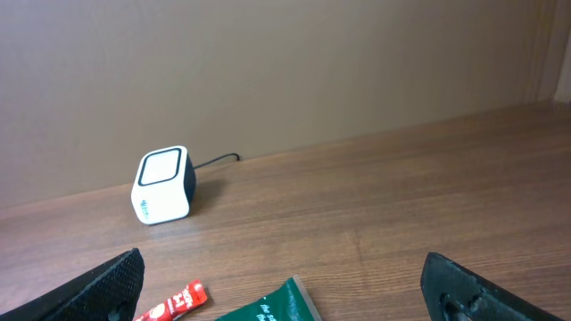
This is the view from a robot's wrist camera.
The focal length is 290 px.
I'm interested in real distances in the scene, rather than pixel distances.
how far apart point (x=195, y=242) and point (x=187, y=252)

0.8 inches

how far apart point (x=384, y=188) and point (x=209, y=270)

10.6 inches

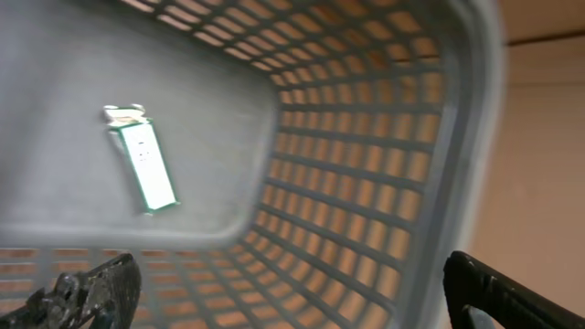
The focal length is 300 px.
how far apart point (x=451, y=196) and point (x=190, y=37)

11.5 inches

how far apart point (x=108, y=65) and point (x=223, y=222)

8.2 inches

